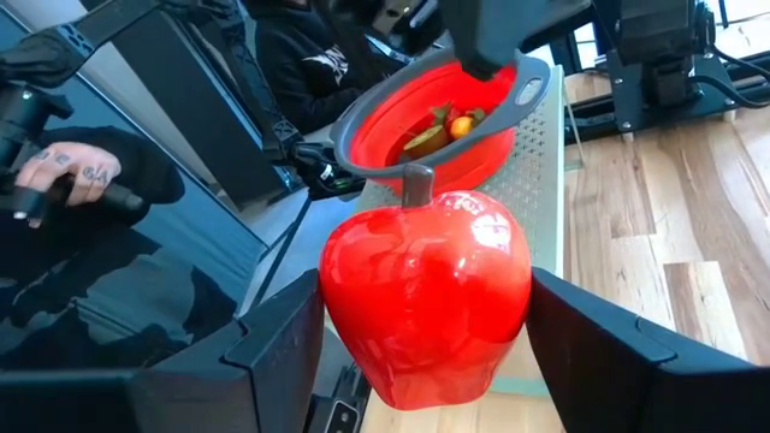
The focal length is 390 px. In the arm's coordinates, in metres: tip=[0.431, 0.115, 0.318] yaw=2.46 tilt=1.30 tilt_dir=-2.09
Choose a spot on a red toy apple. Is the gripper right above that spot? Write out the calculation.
Red toy apple: at (426, 271)
Going straight down, the gripper lands at: (430, 282)
Gap right in the image ≈ 0.008 m
Gap up in the image ≈ -0.016 m (as if seen from straight overhead; perspective puts the point's pixel above the landing spot)
Image right, in the arm's axes = (cos(yaw), sin(yaw)) = (cos(2.46), sin(2.46)) = (-0.777, 0.630)
Image up, in the arm's axes = (-sin(yaw), cos(yaw)) = (-0.630, -0.777)
Move = gap right × image right + gap up × image up = 0.008 × (-0.777, 0.630) + (-0.016) × (-0.630, -0.777) = (0.004, 0.017) m
New position = tip + move = (0.431, 0.115) + (0.004, 0.017) = (0.435, 0.132) m
Distance to move = √(0.004² + 0.017²) = 0.017 m
Lined up (within 0.02 m)? 0.017 < 0.02, so yes
